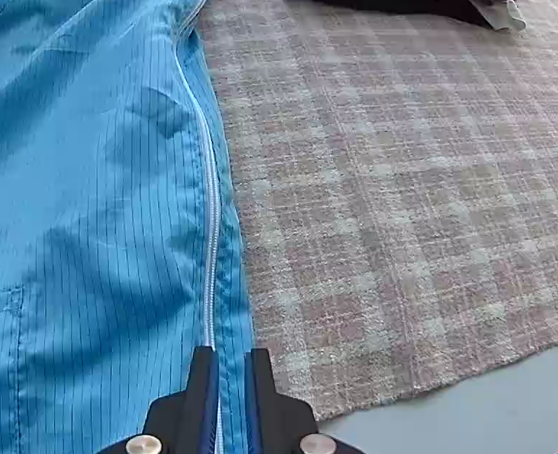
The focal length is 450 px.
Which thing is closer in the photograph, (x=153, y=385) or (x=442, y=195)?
(x=153, y=385)

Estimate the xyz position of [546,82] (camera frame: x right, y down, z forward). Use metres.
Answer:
(0.281, -0.150, 0.386)

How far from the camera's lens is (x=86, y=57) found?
30.4 cm

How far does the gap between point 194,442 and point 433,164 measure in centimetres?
27.6

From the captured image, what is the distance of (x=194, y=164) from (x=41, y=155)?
0.358ft

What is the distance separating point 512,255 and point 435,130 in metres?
0.113

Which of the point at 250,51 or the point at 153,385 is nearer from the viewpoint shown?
the point at 153,385

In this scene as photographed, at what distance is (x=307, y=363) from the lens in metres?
0.233

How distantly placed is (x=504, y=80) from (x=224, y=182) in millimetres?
295

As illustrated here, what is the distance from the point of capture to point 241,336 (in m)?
0.229

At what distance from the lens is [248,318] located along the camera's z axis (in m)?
0.237

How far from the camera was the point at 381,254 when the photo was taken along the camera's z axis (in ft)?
0.882

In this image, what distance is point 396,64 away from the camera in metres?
0.362

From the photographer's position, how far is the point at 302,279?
257 millimetres

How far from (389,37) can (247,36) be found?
13.3 centimetres

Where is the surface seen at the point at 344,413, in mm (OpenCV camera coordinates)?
(37, 98, 221)

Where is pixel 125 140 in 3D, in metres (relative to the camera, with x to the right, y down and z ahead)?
(-0.093, -0.054, 0.258)

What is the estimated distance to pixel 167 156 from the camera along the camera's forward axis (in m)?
0.259

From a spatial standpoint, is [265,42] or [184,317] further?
[265,42]

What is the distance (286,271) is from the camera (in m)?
0.258

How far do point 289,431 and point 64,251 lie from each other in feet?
0.605
